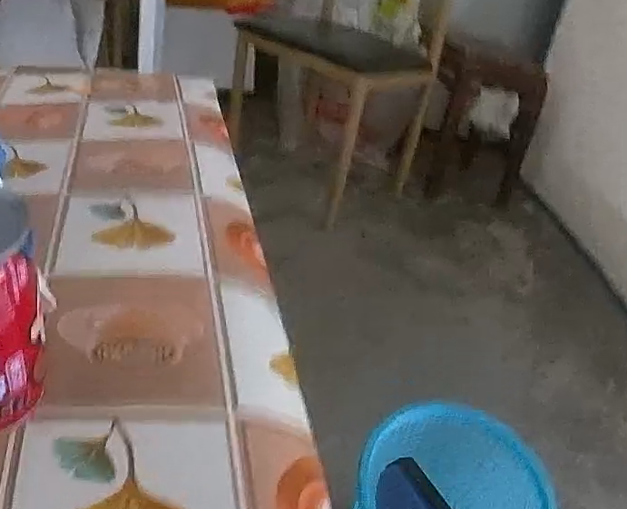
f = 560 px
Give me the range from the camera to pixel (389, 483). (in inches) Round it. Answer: 4 in
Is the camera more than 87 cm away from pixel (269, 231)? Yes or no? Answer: yes
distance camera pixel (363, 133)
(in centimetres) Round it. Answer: 169 cm
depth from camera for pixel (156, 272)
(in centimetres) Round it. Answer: 32 cm
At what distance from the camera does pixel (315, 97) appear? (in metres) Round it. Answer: 1.67 m
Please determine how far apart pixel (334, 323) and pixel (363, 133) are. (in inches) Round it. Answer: 31 in
